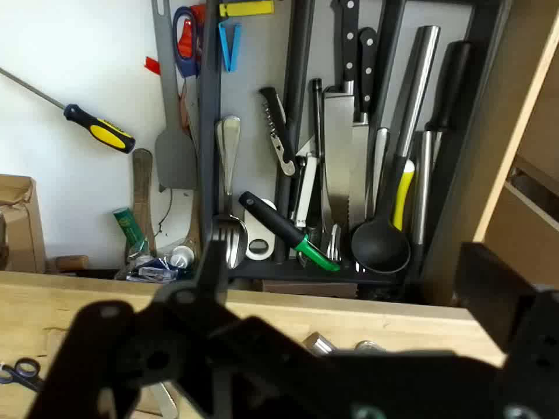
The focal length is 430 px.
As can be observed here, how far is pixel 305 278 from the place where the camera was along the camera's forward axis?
0.65 m

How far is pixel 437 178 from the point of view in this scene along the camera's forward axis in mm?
591

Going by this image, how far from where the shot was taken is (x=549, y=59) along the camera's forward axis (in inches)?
18.85

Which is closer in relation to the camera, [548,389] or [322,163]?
[548,389]

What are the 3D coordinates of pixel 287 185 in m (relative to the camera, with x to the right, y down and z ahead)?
(0.011, -0.034, 0.608)

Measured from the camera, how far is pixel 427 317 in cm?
50.5

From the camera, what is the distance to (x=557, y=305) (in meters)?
0.12

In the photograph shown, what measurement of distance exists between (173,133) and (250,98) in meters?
0.11

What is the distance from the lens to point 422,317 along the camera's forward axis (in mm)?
504

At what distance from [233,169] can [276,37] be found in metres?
0.17

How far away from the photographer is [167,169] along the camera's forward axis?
0.59m

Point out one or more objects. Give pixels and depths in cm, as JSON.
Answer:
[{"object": "screwdriver", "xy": [96, 128], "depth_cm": 54.6}]

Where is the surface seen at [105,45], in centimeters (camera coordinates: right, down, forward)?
(-21.4, -20.1, 51.4)

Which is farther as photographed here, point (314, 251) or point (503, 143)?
point (314, 251)

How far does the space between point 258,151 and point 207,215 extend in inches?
4.43

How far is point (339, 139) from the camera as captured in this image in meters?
0.57

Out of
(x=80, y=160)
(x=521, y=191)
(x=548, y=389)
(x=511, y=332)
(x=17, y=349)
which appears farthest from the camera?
(x=521, y=191)

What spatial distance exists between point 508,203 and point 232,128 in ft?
2.99
